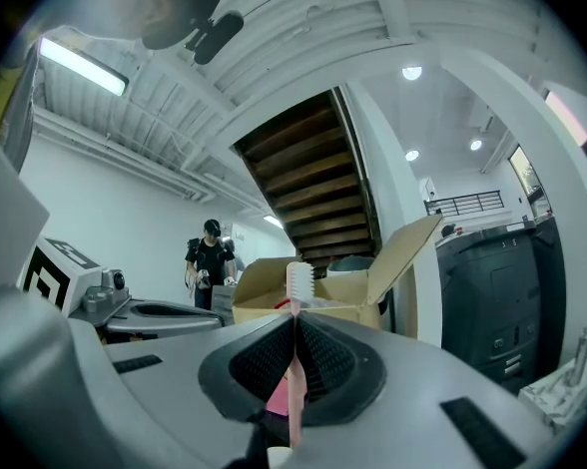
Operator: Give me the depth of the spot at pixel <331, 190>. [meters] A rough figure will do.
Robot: 1.73 m
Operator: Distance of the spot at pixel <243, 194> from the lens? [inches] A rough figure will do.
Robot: 95 in
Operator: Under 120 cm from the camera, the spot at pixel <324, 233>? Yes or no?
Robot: No
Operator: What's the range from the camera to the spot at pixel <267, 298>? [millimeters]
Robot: 792 mm
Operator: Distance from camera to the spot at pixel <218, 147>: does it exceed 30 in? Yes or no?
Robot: Yes
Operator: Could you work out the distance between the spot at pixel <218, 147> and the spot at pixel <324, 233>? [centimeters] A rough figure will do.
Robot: 186 cm
